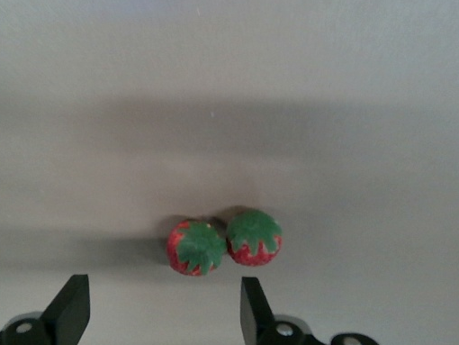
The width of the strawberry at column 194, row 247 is 3.2 centimetres.
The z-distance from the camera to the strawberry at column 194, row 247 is 18.2 centimetres.
